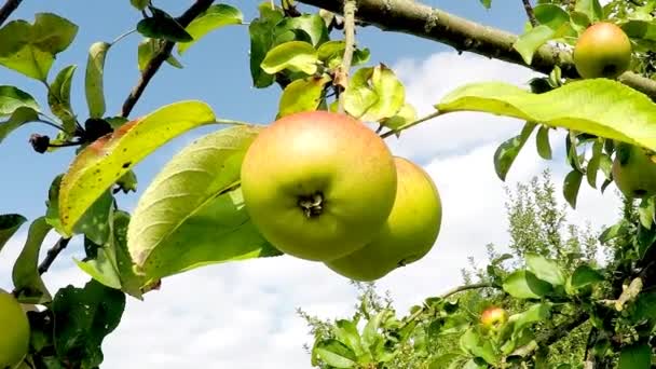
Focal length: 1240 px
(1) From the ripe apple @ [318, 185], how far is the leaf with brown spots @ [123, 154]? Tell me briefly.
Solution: Roughly 9 cm.
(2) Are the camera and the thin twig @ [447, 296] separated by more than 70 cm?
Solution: yes
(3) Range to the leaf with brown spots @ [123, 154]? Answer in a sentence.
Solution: Its depth is about 57 cm.
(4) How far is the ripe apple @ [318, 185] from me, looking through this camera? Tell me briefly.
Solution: Approximately 57 cm.
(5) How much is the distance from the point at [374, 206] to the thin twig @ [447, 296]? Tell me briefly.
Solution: Around 117 cm.
